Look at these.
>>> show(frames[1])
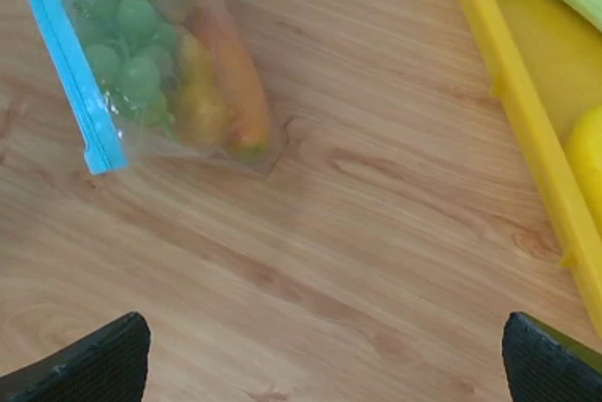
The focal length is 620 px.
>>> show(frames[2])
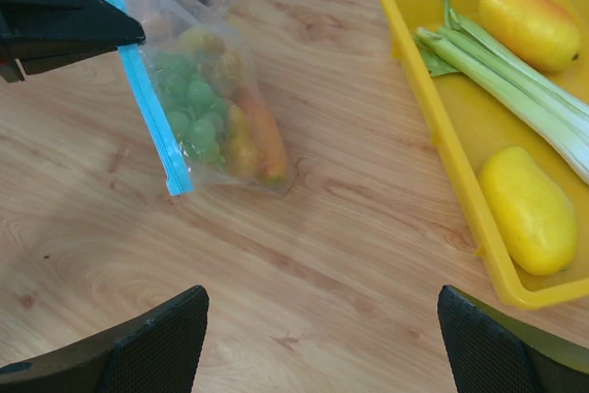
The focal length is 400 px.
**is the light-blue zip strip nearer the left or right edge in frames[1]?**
Left

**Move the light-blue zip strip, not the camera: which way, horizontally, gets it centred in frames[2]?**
Right

